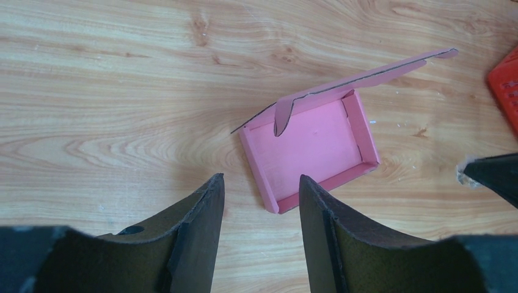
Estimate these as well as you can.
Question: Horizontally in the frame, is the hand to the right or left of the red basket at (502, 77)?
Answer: left

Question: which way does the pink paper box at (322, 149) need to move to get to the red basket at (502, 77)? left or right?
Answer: right

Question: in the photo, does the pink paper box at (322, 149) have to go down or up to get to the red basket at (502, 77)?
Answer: up

